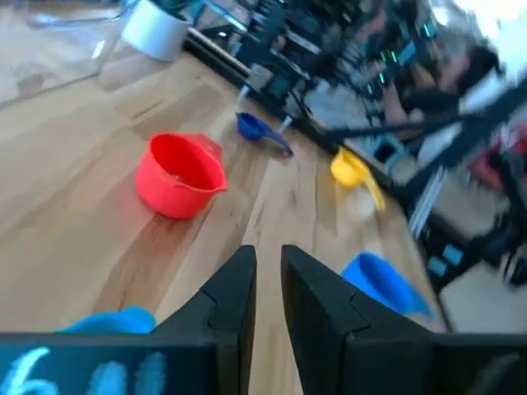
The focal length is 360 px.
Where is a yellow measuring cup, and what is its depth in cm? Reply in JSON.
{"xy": [348, 168], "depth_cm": 65.0}
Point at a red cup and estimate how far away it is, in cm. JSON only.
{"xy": [191, 155], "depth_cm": 36.4}
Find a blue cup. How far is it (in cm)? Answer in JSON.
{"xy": [131, 322], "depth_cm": 20.3}
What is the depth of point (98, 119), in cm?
38.4
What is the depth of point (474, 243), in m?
0.833
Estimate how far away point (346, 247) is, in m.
0.494
